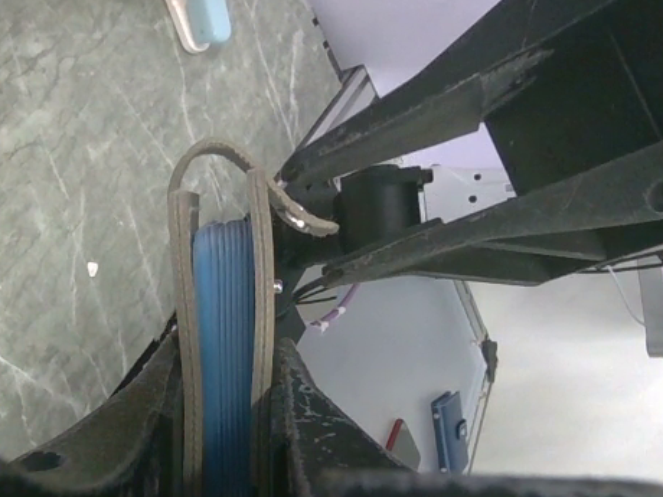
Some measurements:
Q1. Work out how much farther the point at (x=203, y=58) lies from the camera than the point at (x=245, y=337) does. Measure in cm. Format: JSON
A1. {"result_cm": 43.4}

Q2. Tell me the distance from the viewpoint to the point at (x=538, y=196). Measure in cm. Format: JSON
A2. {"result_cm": 15.0}

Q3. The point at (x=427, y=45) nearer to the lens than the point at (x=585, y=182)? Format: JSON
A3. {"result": false}

